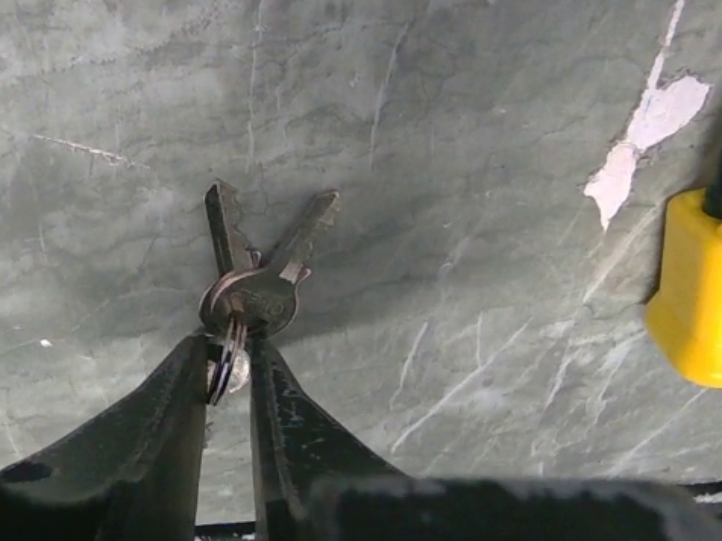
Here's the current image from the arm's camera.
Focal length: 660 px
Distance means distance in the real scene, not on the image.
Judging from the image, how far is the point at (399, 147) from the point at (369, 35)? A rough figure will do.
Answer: 2 cm
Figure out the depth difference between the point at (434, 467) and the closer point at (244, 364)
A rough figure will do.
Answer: 5 cm
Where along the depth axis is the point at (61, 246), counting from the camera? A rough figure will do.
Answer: 13 cm
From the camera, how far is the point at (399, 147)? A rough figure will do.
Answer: 13 cm
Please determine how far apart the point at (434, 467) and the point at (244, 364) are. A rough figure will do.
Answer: 8 cm
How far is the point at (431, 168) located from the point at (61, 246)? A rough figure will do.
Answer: 8 cm
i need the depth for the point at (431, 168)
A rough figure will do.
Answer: 13 cm
